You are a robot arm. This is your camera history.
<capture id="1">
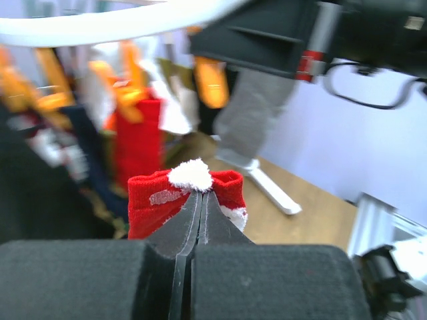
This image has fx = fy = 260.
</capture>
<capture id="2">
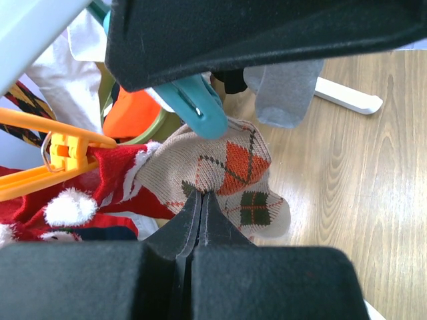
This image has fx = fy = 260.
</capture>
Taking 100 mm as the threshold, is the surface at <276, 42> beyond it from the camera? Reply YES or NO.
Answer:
NO
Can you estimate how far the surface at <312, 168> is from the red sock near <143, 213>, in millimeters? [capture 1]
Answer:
702 mm
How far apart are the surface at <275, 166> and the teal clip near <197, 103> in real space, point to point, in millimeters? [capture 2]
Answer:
418 mm
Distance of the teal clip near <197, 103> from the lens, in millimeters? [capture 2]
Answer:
94 mm
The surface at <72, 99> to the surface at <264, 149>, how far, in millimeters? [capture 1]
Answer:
673 mm
